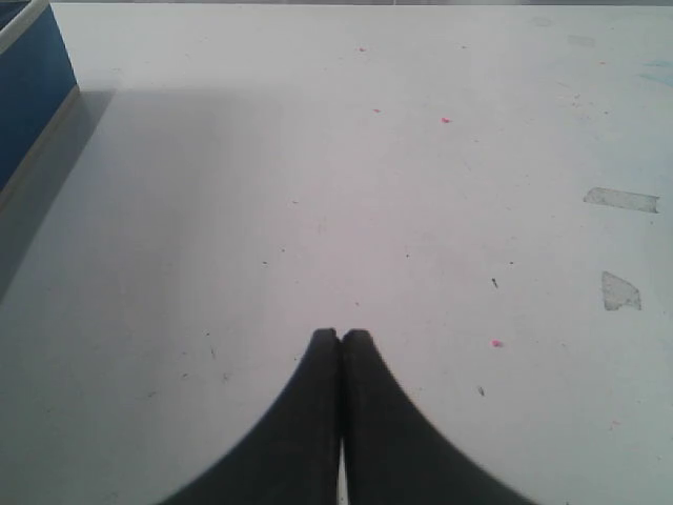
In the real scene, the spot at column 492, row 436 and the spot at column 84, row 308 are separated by 22 cm, point to point.
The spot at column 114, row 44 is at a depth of 53 cm.
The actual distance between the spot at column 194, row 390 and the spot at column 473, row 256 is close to 18 cm.
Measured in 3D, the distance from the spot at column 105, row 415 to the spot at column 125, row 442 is 2 cm.
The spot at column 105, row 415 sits 24 cm from the camera.
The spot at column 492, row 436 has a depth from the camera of 24 cm.
